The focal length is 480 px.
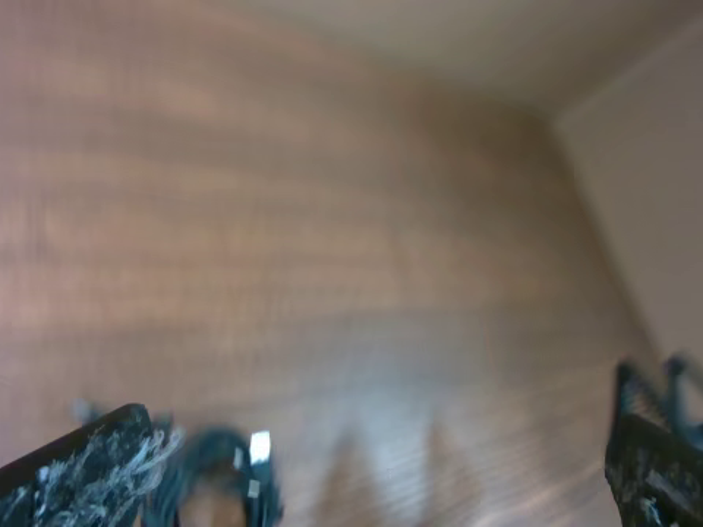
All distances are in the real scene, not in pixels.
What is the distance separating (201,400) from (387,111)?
0.458 meters

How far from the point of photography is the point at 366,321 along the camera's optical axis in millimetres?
475

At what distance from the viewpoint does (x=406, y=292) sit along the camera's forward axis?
0.524m

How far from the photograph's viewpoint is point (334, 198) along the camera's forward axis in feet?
1.723

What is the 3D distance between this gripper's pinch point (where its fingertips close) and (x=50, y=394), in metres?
0.294

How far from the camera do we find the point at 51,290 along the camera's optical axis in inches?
13.25

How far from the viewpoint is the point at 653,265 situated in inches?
33.00

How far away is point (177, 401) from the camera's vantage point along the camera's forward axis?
349mm

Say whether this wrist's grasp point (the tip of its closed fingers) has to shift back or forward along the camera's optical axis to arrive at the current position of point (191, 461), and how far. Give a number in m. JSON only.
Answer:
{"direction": "forward", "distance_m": 0.240}

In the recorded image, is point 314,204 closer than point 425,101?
Yes

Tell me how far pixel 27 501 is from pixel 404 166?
59.2 cm

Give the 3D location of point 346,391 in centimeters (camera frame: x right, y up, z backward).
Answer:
(-0.4, -11.5, -42.8)

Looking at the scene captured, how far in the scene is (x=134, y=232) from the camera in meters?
0.386

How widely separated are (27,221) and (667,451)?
0.394 meters

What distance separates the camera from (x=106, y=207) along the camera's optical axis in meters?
0.383

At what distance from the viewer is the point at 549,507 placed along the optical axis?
0.505 metres

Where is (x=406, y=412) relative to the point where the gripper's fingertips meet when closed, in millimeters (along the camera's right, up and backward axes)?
(47, -109, -360)

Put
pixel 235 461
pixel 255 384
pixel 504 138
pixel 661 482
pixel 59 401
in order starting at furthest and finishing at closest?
pixel 504 138 → pixel 255 384 → pixel 235 461 → pixel 59 401 → pixel 661 482

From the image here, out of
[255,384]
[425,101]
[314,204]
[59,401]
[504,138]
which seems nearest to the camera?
[59,401]

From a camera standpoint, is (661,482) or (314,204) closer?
(661,482)

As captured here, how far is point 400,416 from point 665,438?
391 millimetres

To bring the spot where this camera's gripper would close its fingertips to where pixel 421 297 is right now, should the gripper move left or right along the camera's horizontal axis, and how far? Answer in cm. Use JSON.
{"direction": "right", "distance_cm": 7.3}

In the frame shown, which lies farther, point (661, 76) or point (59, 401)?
point (661, 76)

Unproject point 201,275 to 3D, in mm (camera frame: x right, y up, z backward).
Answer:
(-122, -10, -401)

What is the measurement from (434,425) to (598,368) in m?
0.356

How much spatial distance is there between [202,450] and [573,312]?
0.578 m

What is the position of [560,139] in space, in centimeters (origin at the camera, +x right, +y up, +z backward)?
(44.5, 26.4, -97.8)
